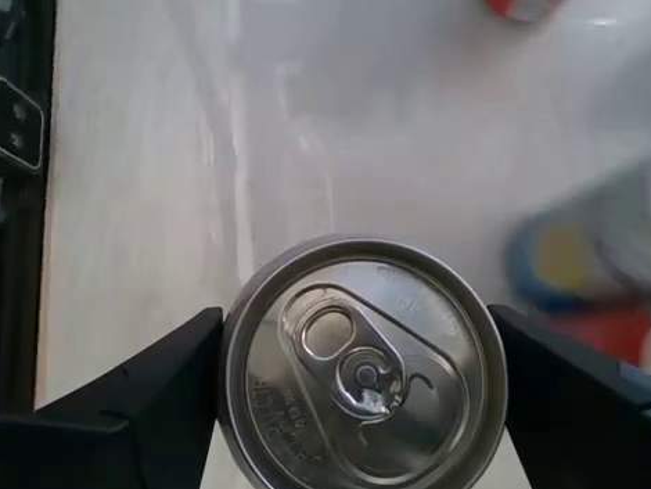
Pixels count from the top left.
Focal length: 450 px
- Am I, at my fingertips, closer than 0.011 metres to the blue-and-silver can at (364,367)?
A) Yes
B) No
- B
